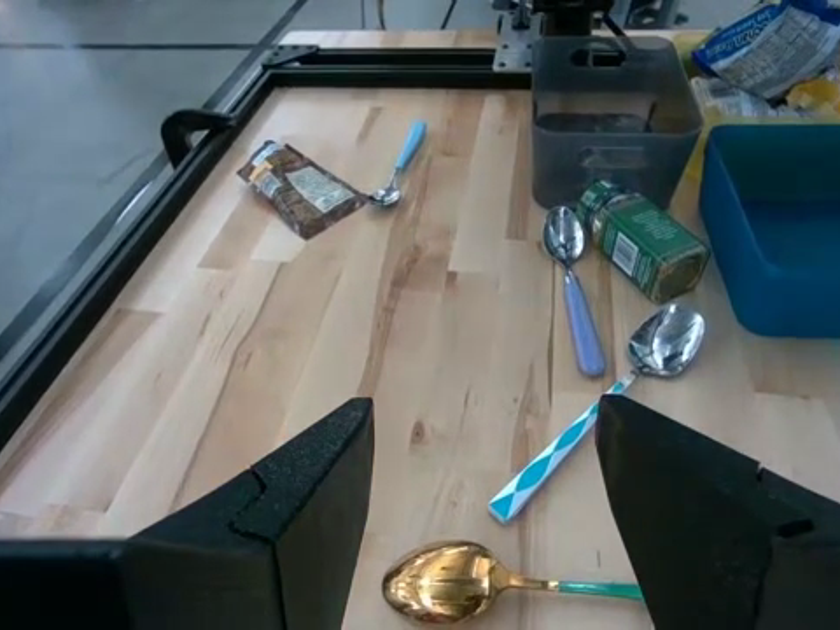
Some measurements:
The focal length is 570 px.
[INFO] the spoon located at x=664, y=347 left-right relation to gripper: right
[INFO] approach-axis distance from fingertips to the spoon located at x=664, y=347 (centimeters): 25.3
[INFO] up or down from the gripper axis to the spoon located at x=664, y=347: down
